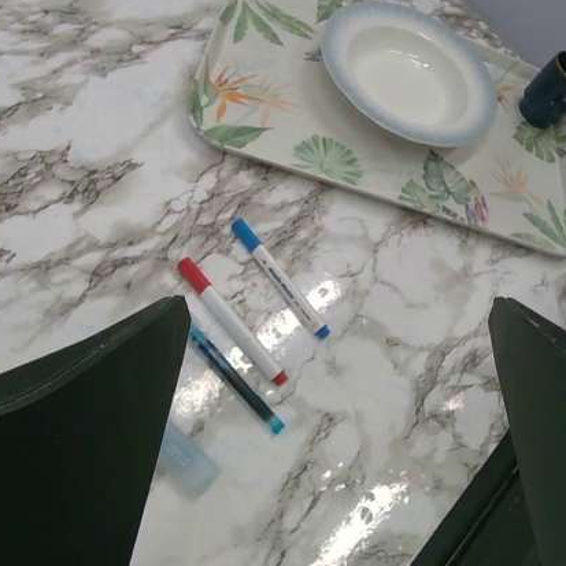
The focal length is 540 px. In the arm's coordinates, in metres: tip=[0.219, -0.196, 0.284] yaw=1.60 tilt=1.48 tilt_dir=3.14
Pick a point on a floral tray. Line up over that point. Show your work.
Floral tray: at (265, 100)
Where the gripper would land: (209, 481)
Error right in the picture ≈ -0.002 m
Error up in the picture ≈ 0.351 m
Picture right, in the arm's axes = (cos(yaw), sin(yaw)) = (cos(1.60), sin(1.60)) = (-0.029, 1.000)
Picture up, in the arm's axes = (-sin(yaw), cos(yaw)) = (-1.000, -0.029)
Move = error right × picture right + error up × picture up = -0.002 × (-0.029, 1.000) + 0.351 × (-1.000, -0.029) = (-0.351, -0.012) m
Goal = tip + move = (0.219, -0.196) + (-0.351, -0.012) = (-0.132, -0.208) m
Distance to move = √((-0.351)² + (-0.012)²) = 0.351 m
Lined up already (within 0.02 m)? 0.351 ≥ 0.02, so no
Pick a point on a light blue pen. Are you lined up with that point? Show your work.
Light blue pen: at (298, 302)
Where the gripper would land: (209, 481)
Error right in the picture ≈ 0.049 m
Error up in the picture ≈ 0.138 m
Picture right, in the arm's axes = (cos(yaw), sin(yaw)) = (cos(1.60), sin(1.60)) = (-0.029, 1.000)
Picture up, in the arm's axes = (-sin(yaw), cos(yaw)) = (-1.000, -0.029)
Move = error right × picture right + error up × picture up = 0.049 × (-0.029, 1.000) + 0.138 × (-1.000, -0.029) = (-0.139, 0.045) m
Goal = tip + move = (0.219, -0.196) + (-0.139, 0.045) = (0.080, -0.151) m
Distance to move = √((-0.139)² + 0.045²) = 0.146 m
Lined up (within 0.02 m)? 0.146 ≥ 0.02, so no
